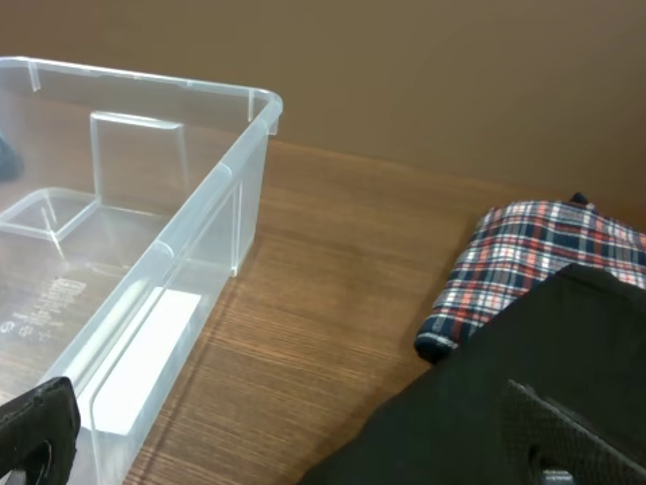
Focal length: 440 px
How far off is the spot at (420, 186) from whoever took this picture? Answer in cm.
Its depth is about 56.3 cm.

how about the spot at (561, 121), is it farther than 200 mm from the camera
Yes.

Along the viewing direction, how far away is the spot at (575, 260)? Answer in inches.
It's roughly 15.0 in from the lens.

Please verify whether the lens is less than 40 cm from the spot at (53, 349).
Yes.

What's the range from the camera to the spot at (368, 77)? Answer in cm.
It's 56.0 cm away.

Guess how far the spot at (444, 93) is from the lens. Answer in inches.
It's about 21.7 in away.

